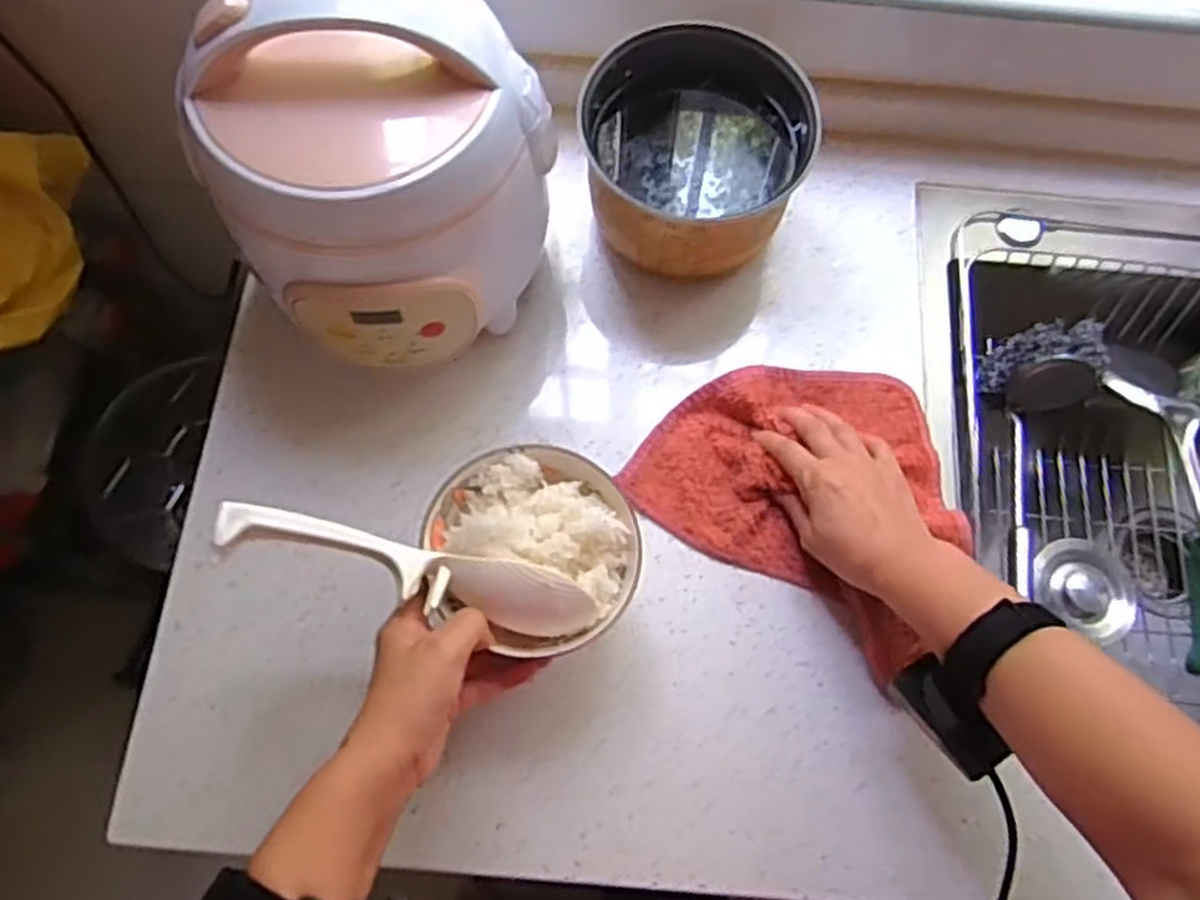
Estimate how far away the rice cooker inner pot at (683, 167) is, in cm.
63.6
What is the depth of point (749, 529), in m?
0.58
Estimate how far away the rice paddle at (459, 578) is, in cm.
46.3
